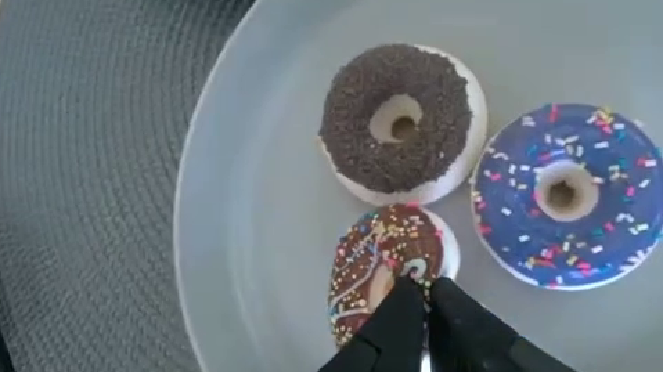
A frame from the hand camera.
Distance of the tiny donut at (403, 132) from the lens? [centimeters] 13.4
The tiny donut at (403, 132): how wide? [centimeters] 4.9
